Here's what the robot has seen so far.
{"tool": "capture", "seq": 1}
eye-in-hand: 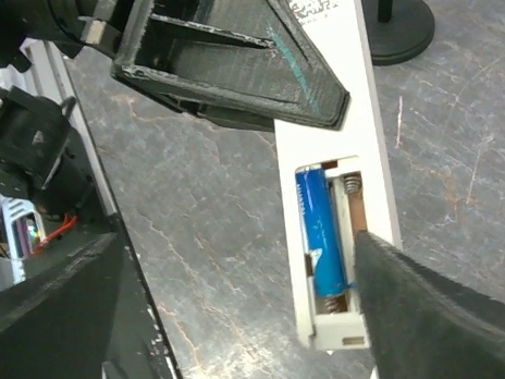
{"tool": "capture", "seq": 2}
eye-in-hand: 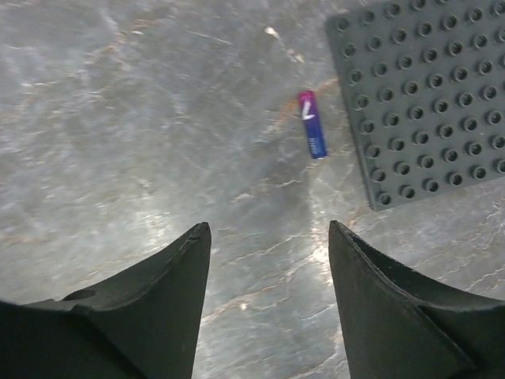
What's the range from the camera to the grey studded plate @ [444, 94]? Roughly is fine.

Around 8 inches.

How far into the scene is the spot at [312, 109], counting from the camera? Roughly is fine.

The camera is 9 inches from the spot at [312, 109].

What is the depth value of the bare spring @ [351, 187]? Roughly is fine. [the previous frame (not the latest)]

It's about 6 inches away.

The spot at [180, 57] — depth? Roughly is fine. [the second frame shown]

It's roughly 9 inches from the lens.

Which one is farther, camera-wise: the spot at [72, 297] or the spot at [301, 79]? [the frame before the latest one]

the spot at [301, 79]

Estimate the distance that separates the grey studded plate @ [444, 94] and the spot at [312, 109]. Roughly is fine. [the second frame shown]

About 3 inches, straight-line.

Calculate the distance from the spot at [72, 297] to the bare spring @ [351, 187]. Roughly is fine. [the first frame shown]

~4 inches

